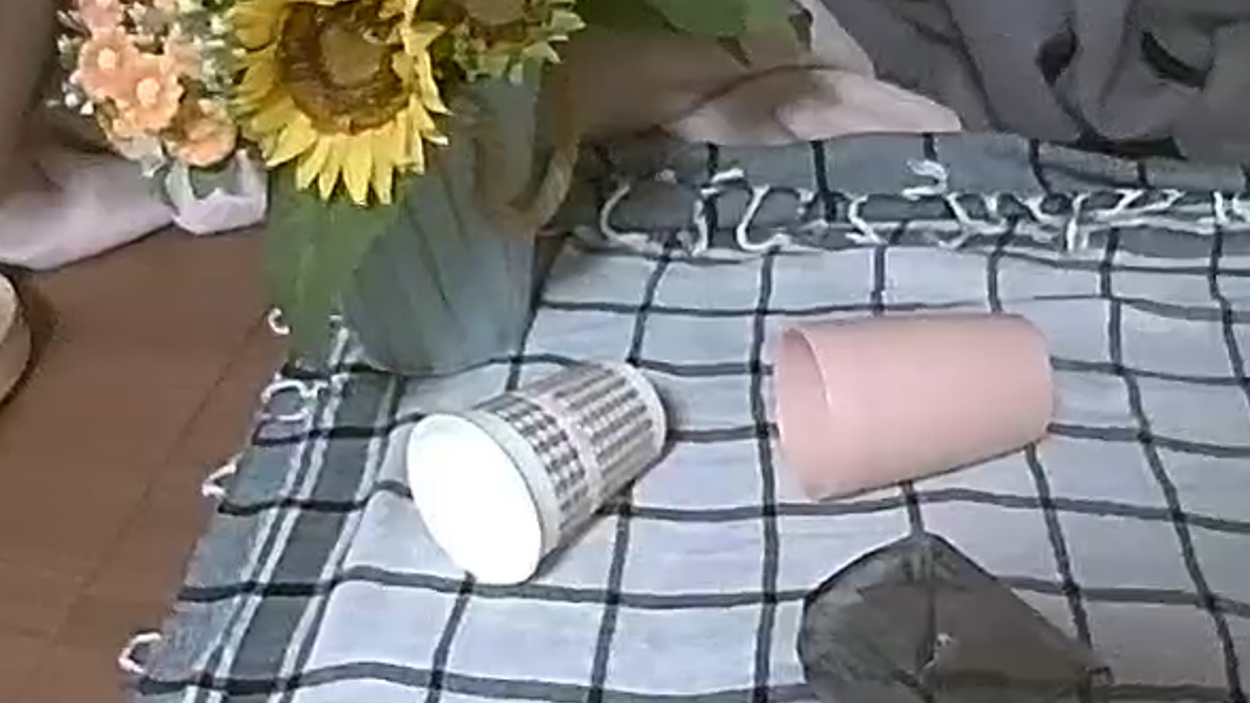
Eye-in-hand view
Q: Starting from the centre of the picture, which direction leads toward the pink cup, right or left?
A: right
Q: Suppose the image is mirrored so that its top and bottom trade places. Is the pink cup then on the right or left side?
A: right
